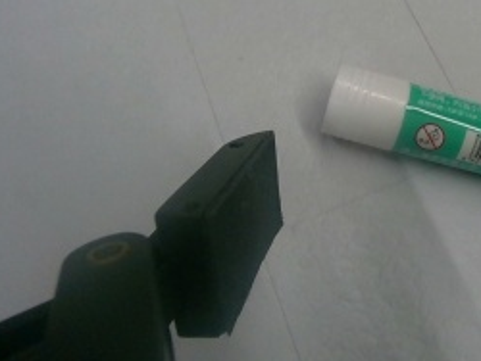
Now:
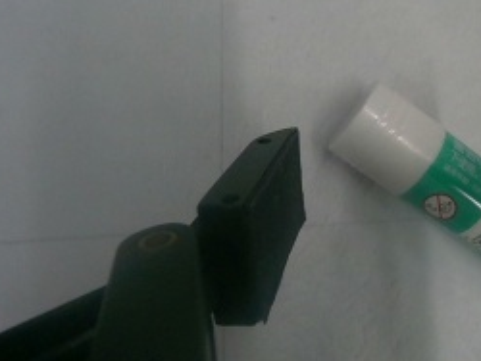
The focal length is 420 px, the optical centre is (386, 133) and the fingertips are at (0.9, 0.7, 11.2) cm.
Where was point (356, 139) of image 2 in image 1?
[342, 111]
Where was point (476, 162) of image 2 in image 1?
[443, 94]
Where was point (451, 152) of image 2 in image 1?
[419, 91]
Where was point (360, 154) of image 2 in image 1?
[349, 123]
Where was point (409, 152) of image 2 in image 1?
[386, 102]
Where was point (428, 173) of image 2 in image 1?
[407, 111]
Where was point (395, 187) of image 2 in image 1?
[387, 140]
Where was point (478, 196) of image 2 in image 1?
[456, 116]
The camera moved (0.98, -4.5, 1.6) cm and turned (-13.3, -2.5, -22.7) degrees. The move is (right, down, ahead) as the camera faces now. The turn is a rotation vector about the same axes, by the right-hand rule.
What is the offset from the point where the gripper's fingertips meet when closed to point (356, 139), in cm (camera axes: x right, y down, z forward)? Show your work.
Match in image 1: (342, 111)
Lens distortion: small
Corrected for the turn = (342, 111) rotated by (13.3, 2.5, 22.7) degrees = (391, 0)
Parallax in y = 0 - 139 = -139 px
Pixels from centre = 0 - 133 = -133 px
Depth = (focal length · move down - pixels from centre · move ahead) / parallax = (420 · (-4.5) - (-133) · 1.6) / (-139) = (-1890 - (-212.8)) / (-139) = -1677.2 / (-139) = 12.1 cm
Right of the camera = (x - centre x) · depth / focal length = (356 - 386) · 12.1 / 420 = -0.9 cm
Down from the camera = (y - centre y) · depth / focal length = (139 - 133) · 12.1 / 420 = 0.2 cm
Offset = (right, down, depth) - fingertips = (-0.9, 0.2, 12.1) - (0.9, 0.7, 11.2) = (-1.8, -0.5, 0.9) cm
Between the fingers? maybe
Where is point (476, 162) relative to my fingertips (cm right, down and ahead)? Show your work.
Match in image 1: (443, 94)
Lens distortion: small
Corrected for the turn = (443, 94) rotated by (13.3, 2.5, 22.7) degrees = (495, 24)
Parallax in y = 24 - 162 = -138 px
Pixels from centre = 24 - 133 = -109 px
Depth = (focal length · move down - pixels from centre · move ahead) / parallax = (420 · (-4.5) - (-109) · 1.6) / (-138) = (-1890 - (-174.4)) / (-138) = -1715.6 / (-138) = 12.4 cm
Right of the camera = (x - centre x) · depth / focal length = (476 - 386) · 12.4 / 420 = 2.7 cm
Down from the camera = (y - centre y) · depth / focal length = (162 - 133) · 12.4 / 420 = 0.9 cm
Offset = (right, down, depth) - fingertips = (2.7, 0.9, 12.4) - (0.9, 0.7, 11.2) = (1.8, 0.2, 1.2) cm
Between the fingers? maybe
